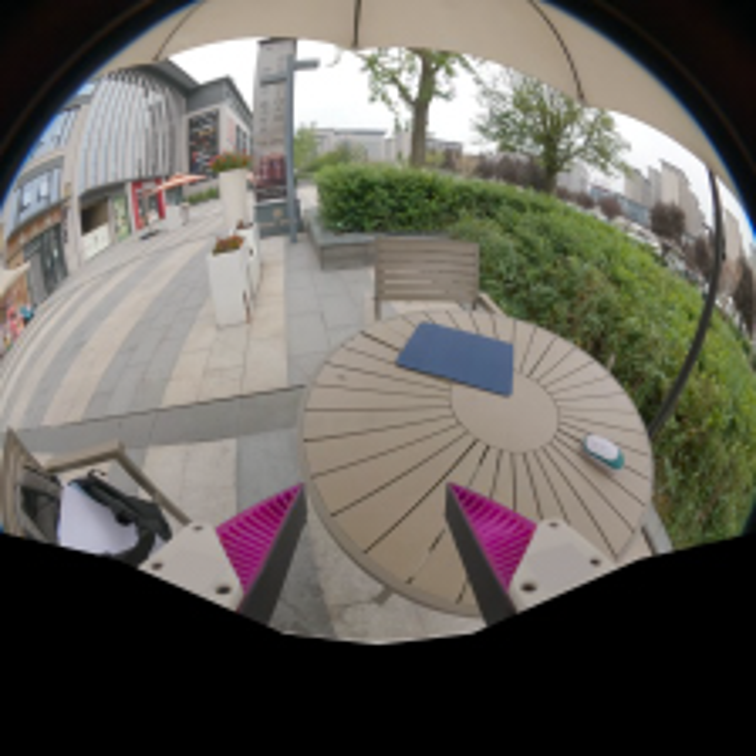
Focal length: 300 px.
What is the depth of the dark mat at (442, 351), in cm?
70.5
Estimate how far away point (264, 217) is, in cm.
430.3
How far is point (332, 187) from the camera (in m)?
2.885
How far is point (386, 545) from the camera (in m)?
0.339
